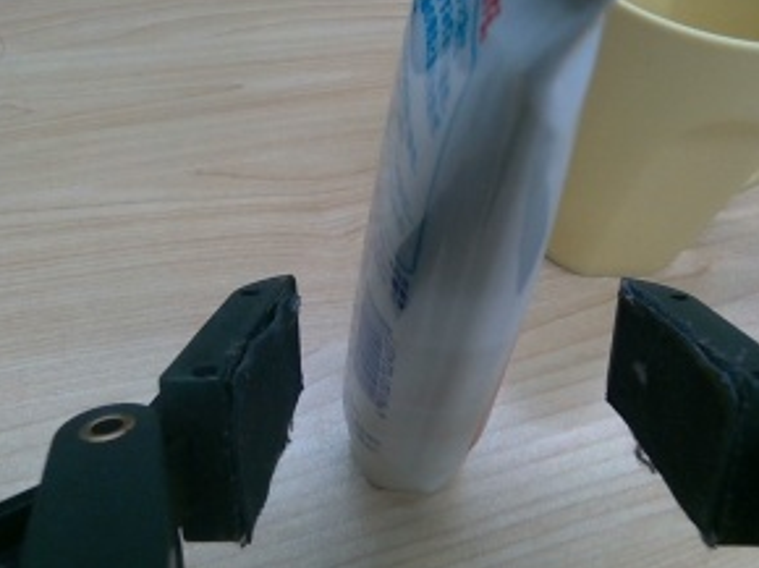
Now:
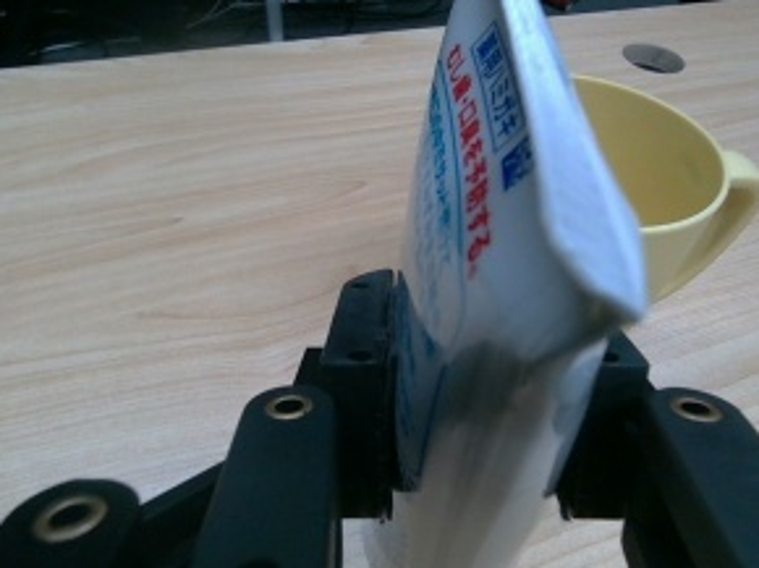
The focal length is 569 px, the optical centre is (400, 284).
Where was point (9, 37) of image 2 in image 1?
out of view
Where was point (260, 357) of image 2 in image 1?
[320, 220]
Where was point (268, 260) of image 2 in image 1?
[330, 130]
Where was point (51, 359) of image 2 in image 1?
[108, 207]
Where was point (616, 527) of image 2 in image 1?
hidden
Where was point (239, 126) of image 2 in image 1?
[301, 3]
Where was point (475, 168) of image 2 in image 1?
moved
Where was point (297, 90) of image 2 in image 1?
out of view
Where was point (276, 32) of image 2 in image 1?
out of view
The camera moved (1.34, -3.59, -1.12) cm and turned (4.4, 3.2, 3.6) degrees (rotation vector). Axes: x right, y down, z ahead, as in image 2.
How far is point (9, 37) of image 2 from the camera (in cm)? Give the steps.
Match in image 1: out of view, so can't triangulate
Estimated depth ≈ 142.4 cm
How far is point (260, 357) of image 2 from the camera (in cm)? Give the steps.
Match in image 1: (320, 220)
Lens distortion: small
With the camera's turn undone = (320, 220) rotated by (-4.4, -3.2, -3.6) degrees = (285, 270)
Shift in y = 270 - 357 = -87 px
Pixels from centre = 270 - 284 = -14 px
Depth = (focal length * move down - pixels from centre * move ahead) / shift = (569 * (-3.59) - (-14) * (-1.12)) / (-87) = (-2042.71 - 15.68) / (-87) = -2058.39 / (-87) = 23.7 cm
